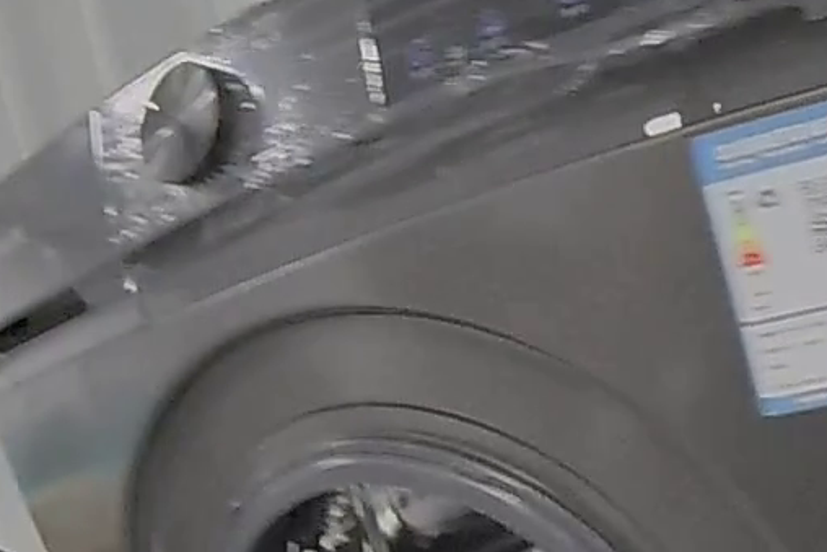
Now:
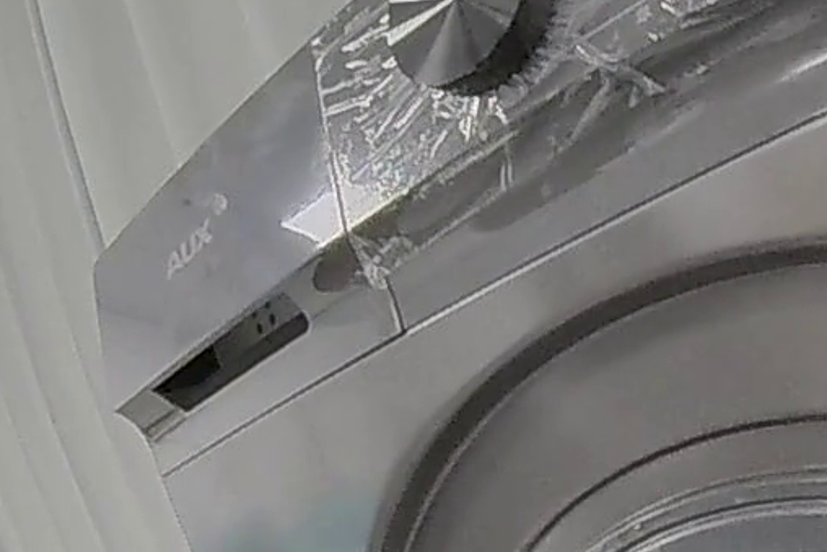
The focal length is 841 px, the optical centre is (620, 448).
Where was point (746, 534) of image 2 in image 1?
[361, 474]
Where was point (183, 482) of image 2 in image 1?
[0, 406]
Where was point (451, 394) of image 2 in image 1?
[179, 369]
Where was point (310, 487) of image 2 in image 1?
[90, 420]
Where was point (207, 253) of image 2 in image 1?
[21, 247]
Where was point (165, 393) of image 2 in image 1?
out of view
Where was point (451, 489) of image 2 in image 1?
[181, 429]
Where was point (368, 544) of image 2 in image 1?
[129, 462]
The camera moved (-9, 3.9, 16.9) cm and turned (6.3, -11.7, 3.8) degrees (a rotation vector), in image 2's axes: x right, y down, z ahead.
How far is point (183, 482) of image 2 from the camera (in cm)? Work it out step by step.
Match in image 1: (0, 406)
Lens distortion: too large to triangulate
Estimated depth ≈ 40.7 cm
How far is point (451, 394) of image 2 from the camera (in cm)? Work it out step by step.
Match in image 1: (179, 369)
Lens distortion: too large to triangulate
Estimated depth ≈ 30.3 cm
